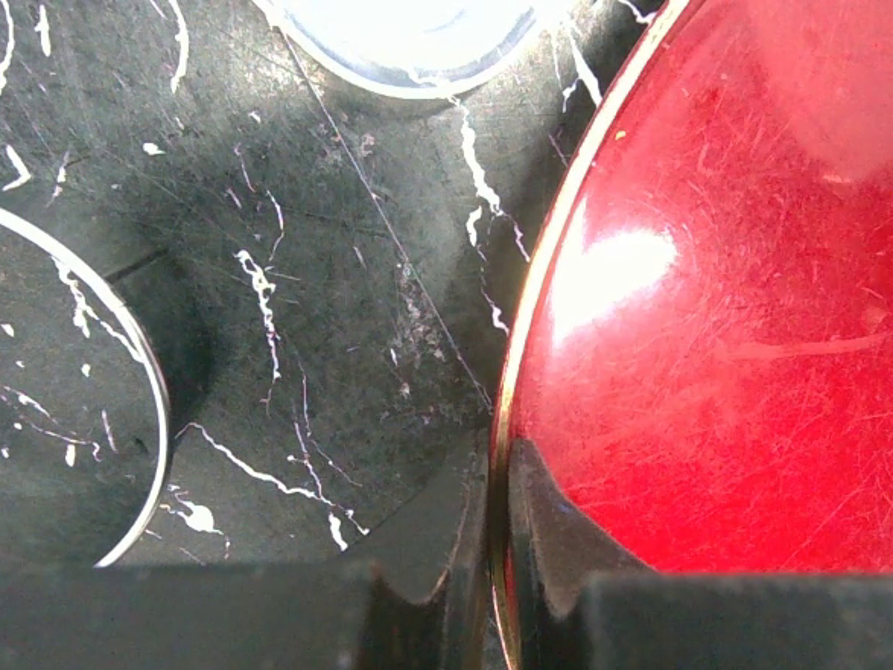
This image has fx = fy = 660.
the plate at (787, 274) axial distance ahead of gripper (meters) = 0.030
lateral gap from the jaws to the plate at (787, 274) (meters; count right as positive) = 0.066
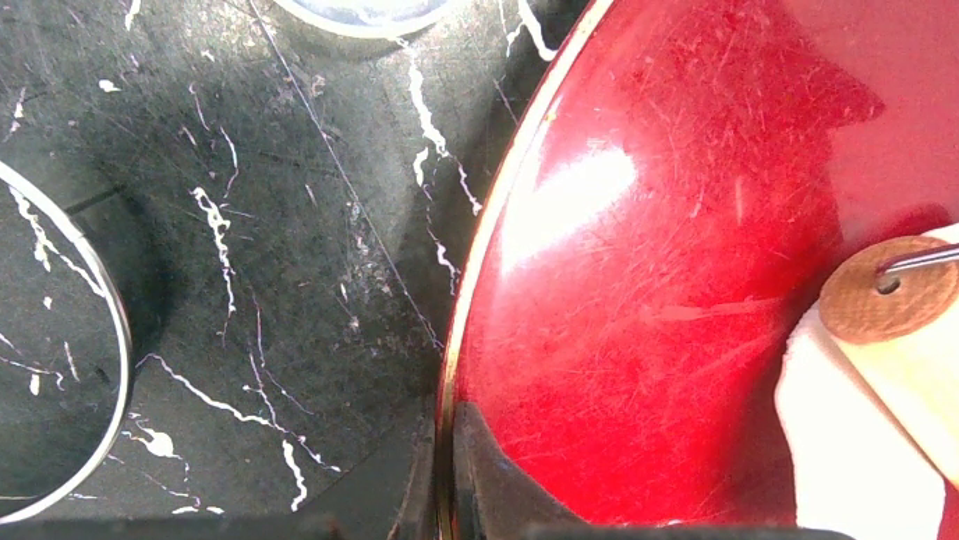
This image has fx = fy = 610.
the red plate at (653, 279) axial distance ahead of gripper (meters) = 0.024
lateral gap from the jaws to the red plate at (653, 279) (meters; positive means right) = 0.052
